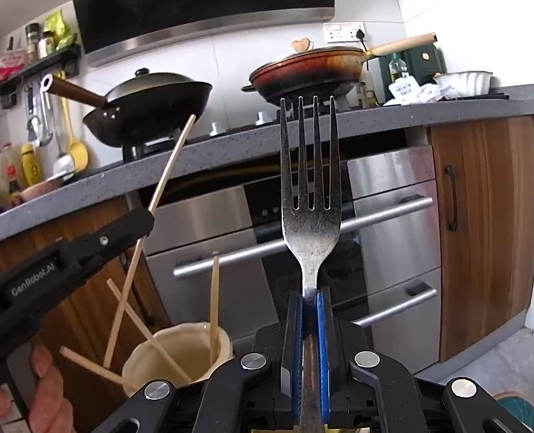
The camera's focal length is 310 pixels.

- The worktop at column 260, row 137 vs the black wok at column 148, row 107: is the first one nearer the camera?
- yep
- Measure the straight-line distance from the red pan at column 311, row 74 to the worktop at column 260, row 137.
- 31.4 centimetres
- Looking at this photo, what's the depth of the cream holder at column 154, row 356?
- 20.7 centimetres
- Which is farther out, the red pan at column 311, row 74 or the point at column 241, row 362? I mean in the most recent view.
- the red pan at column 311, row 74
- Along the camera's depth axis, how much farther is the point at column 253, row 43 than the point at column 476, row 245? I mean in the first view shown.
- 35.1 centimetres
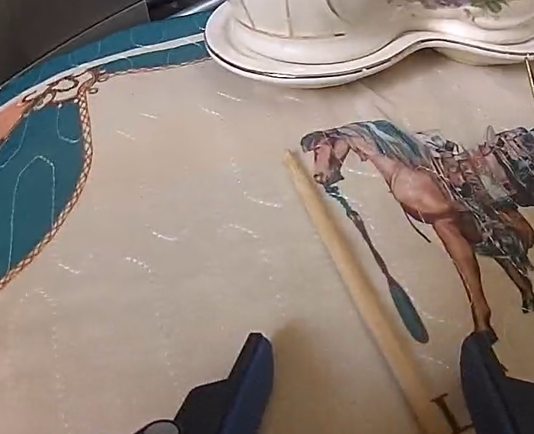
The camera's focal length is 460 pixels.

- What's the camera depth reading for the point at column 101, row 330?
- 14.0 centimetres
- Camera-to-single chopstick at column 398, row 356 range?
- 12.3 centimetres
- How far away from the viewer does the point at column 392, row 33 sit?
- 18.3 centimetres
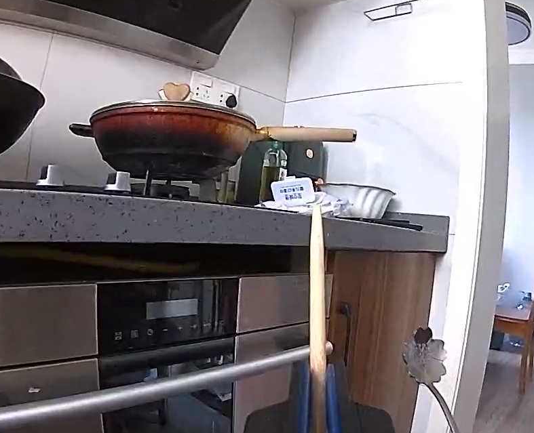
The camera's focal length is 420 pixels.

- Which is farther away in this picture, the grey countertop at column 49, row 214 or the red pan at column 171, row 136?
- the red pan
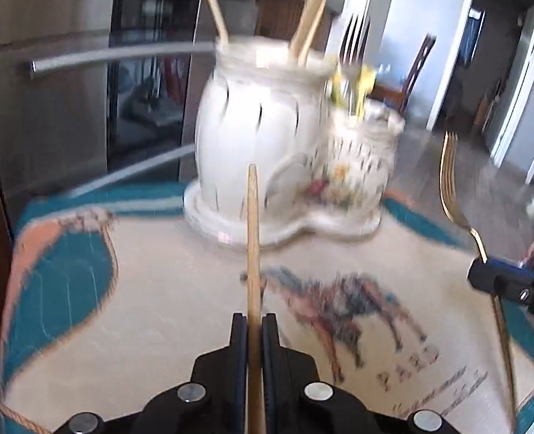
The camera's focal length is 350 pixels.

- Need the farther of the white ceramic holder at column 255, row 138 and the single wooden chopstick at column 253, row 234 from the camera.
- the white ceramic holder
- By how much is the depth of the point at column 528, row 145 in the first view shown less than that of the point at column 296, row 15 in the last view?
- 21.6 centimetres
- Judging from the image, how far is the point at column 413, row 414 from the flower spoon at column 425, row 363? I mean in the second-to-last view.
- 96.1 centimetres
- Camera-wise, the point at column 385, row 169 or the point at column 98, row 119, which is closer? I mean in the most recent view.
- the point at column 385, row 169
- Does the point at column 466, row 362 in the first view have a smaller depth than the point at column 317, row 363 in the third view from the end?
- nope
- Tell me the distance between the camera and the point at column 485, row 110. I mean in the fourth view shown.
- 401.1 centimetres
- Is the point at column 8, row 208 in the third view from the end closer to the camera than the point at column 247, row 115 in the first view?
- yep
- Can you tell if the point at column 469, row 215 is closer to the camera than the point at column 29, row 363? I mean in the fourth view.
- nope
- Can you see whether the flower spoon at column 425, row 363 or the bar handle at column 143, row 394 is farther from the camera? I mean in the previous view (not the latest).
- the bar handle
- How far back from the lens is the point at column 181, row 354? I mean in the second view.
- 13.2 centimetres
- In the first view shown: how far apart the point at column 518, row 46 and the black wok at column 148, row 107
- 101.0 centimetres
